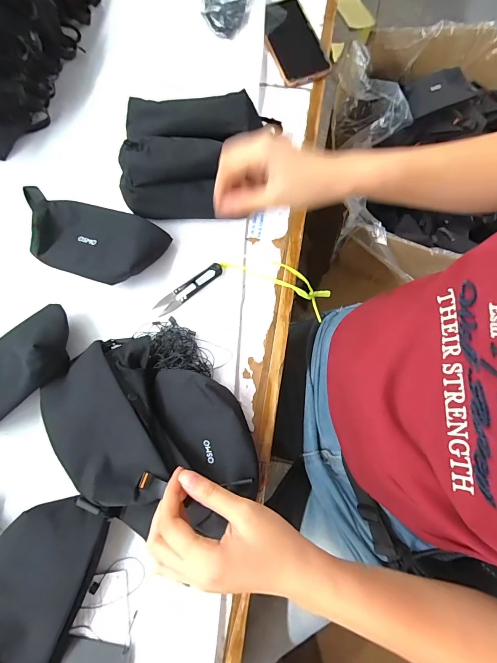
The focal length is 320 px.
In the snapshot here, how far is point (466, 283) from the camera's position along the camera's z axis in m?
0.23

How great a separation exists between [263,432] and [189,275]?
22.2 centimetres

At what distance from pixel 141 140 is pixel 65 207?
144 millimetres

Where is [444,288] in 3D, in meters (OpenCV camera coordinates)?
(0.166, -0.036, 0.268)

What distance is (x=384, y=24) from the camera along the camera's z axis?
1712mm

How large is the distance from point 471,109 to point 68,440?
1062mm

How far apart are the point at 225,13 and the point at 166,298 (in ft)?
1.54

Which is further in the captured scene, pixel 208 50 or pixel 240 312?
pixel 208 50

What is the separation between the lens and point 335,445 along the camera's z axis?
0.38 meters

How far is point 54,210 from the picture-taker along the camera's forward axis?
16.68 inches

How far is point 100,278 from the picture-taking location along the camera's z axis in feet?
1.29

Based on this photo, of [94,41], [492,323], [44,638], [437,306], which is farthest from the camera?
[94,41]

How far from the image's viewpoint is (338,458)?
0.37 m

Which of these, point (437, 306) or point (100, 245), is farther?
point (100, 245)

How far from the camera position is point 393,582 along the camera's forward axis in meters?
0.26

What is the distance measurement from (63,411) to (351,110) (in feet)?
2.83

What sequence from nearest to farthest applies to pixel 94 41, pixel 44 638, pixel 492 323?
1. pixel 492 323
2. pixel 44 638
3. pixel 94 41

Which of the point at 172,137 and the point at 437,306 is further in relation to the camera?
the point at 172,137

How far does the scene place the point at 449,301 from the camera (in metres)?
0.27

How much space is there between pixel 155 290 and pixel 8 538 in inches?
12.00

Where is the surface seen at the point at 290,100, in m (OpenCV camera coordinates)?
(0.068, -0.370, 0.505)

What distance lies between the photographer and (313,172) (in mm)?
314

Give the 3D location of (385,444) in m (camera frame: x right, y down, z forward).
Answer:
(0.125, 0.103, 0.287)
